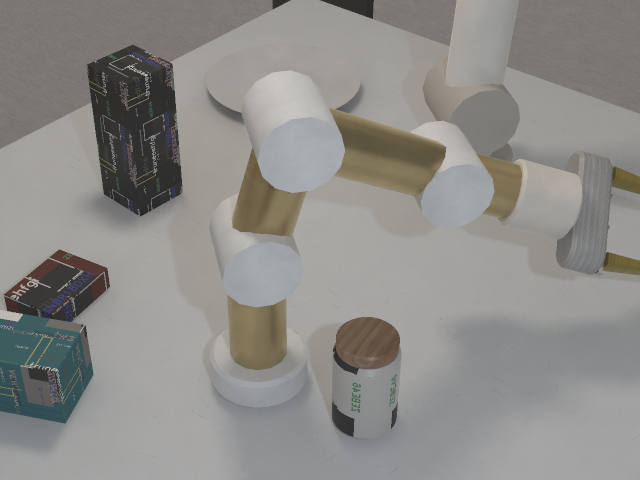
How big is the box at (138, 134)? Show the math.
Physical size ≈ 19.9 cm
Edges: (127, 47), (149, 211)
Apparent size = √((149 - 127)² + (211 - 47)²) = 165 px
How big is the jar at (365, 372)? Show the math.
Physical size ≈ 11.7 cm
Edges: (362, 438), (369, 317)
Apparent size = √((369 - 362)² + (438 - 317)²) = 121 px
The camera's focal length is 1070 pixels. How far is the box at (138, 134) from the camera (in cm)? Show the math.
Depth = focal length × physical size / apparent size = 1070 × 19.9 / 165 = 129.0 cm
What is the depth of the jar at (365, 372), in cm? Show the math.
Depth = focal length × physical size / apparent size = 1070 × 11.7 / 121 = 103.5 cm
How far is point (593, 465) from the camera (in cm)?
100.4
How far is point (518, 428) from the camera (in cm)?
103.9
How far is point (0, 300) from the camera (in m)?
1.181
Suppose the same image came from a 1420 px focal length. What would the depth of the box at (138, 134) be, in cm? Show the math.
Depth = focal length × physical size / apparent size = 1420 × 19.9 / 165 = 171.3 cm
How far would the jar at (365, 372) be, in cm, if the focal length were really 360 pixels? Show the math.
Depth = focal length × physical size / apparent size = 360 × 11.7 / 121 = 34.8 cm
